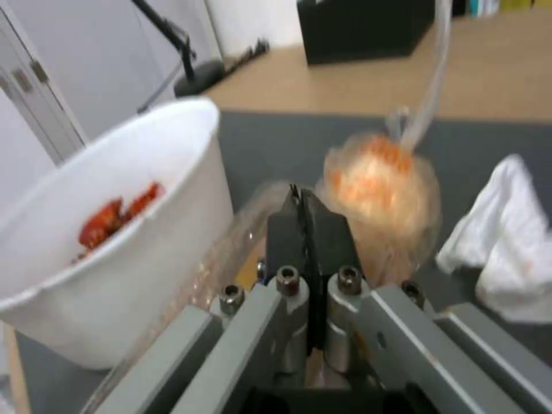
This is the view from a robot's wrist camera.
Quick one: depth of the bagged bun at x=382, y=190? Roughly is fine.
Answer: 0.20m
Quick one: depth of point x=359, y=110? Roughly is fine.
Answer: 0.39m
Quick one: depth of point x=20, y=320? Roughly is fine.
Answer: 0.18m
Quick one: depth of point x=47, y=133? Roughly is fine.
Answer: 0.80m
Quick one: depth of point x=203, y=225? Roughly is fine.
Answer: 0.24m
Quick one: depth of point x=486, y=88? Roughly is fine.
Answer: 0.32m
